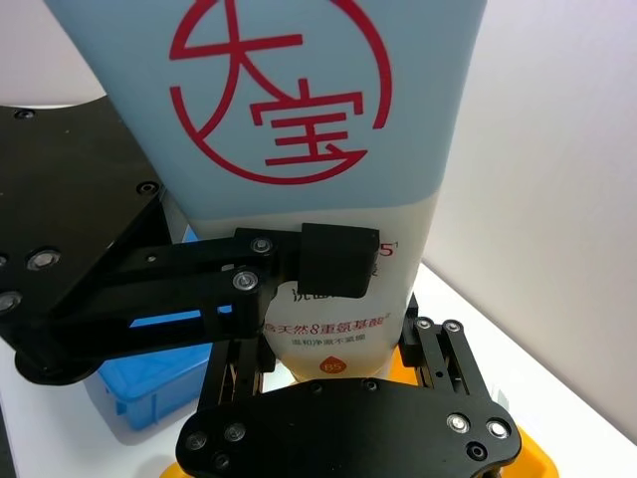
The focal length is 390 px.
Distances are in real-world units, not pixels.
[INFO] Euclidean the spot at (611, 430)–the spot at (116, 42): 54.3 cm.
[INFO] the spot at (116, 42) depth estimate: 6.1 cm.
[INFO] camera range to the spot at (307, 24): 6.2 cm.
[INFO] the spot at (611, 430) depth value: 41.2 cm.
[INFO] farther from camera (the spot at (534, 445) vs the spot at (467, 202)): The spot at (467, 202).
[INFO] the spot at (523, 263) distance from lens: 46.7 cm.
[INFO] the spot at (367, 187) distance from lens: 8.9 cm.
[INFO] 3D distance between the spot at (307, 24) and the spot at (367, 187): 3.8 cm.
